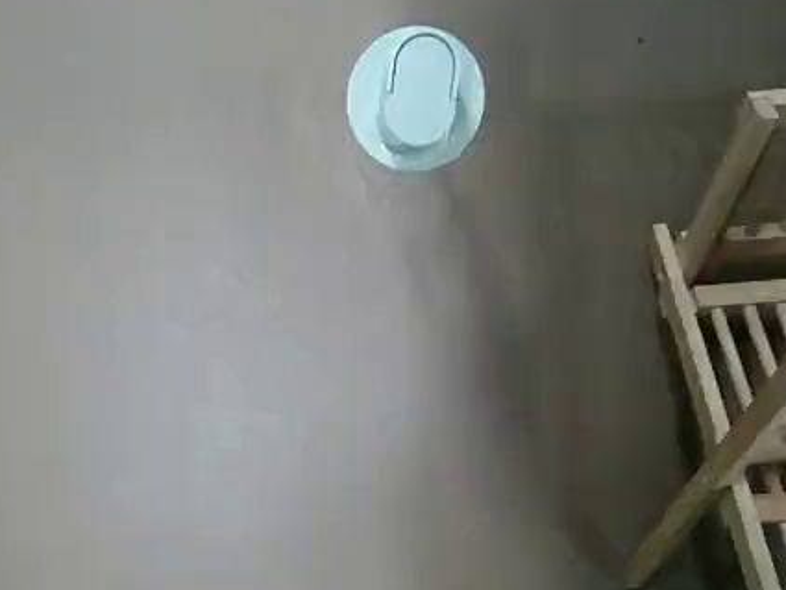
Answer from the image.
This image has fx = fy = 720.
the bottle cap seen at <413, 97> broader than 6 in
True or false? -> false
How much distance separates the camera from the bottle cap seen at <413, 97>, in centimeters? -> 29
